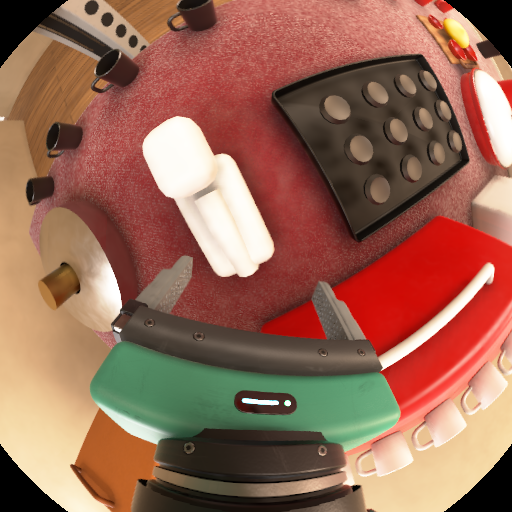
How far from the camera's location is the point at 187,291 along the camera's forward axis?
0.448 m

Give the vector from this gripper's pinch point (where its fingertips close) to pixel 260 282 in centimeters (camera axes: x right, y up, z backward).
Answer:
(1.1, -4.0, -27.1)

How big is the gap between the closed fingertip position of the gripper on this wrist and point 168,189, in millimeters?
174

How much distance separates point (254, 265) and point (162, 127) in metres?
0.277

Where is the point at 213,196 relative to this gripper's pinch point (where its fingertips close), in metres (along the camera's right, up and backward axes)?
(-0.066, 0.115, -0.124)

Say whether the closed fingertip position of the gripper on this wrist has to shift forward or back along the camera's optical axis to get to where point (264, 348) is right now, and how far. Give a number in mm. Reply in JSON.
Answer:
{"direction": "back", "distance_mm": 96}

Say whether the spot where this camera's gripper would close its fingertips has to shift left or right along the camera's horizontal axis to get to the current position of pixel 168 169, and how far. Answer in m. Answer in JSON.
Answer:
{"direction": "left", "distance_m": 0.113}

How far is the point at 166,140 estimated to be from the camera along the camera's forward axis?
198mm

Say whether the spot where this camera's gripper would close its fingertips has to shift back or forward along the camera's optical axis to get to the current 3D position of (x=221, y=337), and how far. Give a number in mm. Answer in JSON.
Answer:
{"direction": "back", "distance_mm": 95}

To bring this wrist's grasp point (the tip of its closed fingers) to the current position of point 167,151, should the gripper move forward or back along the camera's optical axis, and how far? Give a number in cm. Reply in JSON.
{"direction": "forward", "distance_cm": 4.1}

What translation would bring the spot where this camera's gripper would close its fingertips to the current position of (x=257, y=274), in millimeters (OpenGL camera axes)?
(4, -21, -264)

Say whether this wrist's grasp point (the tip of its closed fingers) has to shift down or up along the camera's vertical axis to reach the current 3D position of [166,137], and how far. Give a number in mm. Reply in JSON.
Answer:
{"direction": "up", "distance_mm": 175}

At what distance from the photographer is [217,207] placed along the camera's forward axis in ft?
0.962

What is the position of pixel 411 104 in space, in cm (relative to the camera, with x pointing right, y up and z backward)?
(38.1, 37.2, -24.9)

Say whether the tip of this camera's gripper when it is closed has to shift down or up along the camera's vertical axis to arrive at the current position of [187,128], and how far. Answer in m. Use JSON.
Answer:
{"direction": "up", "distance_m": 0.188}

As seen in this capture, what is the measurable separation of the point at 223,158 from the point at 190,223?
128mm

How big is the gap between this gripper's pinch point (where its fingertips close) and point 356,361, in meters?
0.110

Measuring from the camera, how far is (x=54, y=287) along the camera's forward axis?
0.871 ft

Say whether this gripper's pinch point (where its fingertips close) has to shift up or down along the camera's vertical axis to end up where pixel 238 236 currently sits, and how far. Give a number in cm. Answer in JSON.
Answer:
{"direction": "up", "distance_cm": 5.3}

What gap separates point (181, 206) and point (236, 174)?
0.112 m
